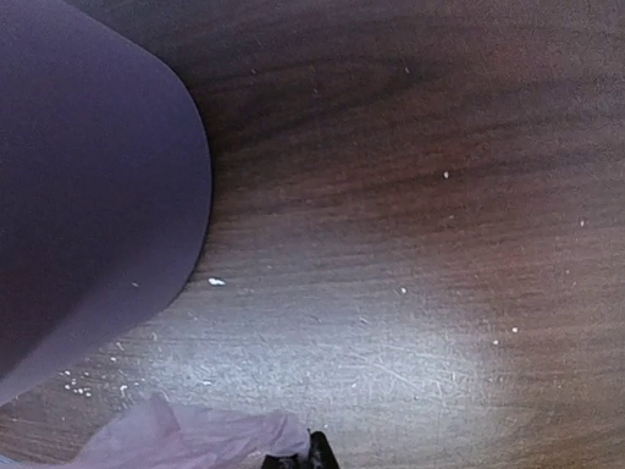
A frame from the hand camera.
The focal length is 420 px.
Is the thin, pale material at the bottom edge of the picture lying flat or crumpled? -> It is crumpled.
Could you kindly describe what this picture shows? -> The picture shows a dark brown wood-grain surface dotted with white specks, with a dark purple object with a rounded edge at the left and a piece of crumpled, pale pink material at the bottom beside a dark gripper tip.
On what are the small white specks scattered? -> On the wood-grain surface
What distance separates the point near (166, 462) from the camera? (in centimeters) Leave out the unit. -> 23.9
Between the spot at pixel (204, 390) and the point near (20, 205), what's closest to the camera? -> point near (20, 205)
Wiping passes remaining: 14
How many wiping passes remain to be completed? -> There are 14 wiping passes remaining.
